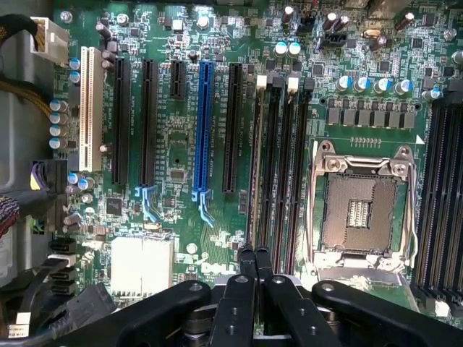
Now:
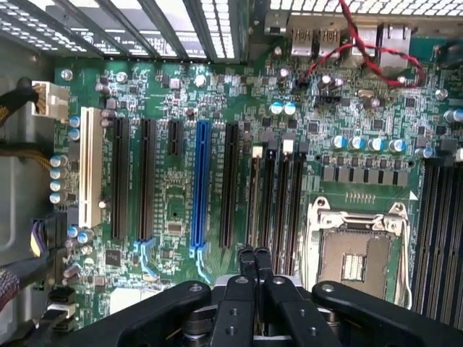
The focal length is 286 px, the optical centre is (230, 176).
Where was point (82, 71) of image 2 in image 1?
[82, 14]
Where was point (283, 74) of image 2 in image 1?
[288, 12]
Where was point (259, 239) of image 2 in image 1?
[263, 185]
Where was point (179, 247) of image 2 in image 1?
[181, 195]
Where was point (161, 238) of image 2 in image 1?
[163, 185]
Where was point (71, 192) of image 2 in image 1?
[72, 139]
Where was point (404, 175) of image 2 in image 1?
[411, 117]
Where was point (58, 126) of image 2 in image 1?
[57, 70]
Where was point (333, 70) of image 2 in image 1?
[339, 10]
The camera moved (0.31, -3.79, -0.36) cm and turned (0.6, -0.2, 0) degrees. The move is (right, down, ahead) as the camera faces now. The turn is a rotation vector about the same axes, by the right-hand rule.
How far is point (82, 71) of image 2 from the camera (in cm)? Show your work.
Match in image 1: (82, 14)
Lens distortion: small
Corrected for the turn = (82, 14) rotated by (-0.6, 0.2, 0) degrees = (84, 18)
Disparity in y = 18 - 71 = -53 px
Pixels from centre = 18 - 176 = -158 px
Depth = (focal length * move down - pixels from centre * move ahead) / disparity = (286 * (-3.79) - (-158) * (-0.36)) / (-53) = (-1083.94 - 56.88) / (-53) = -1140.82 / (-53) = 21.5 cm
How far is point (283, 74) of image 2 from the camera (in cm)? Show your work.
Match in image 1: (288, 12)
Lens distortion: small
Corrected for the turn = (288, 12) rotated by (-0.6, 0.2, 0) degrees = (289, 16)
Disparity in y = 16 - 74 = -58 px
Pixels from centre = 16 - 176 = -160 px
Depth = (focal length * move down - pixels from centre * move ahead) / disparity = (286 * (-3.79) - (-160) * (-0.36)) / (-58) = (-1083.94 - 57.6) / (-58) = -1141.54 / (-58) = 19.7 cm
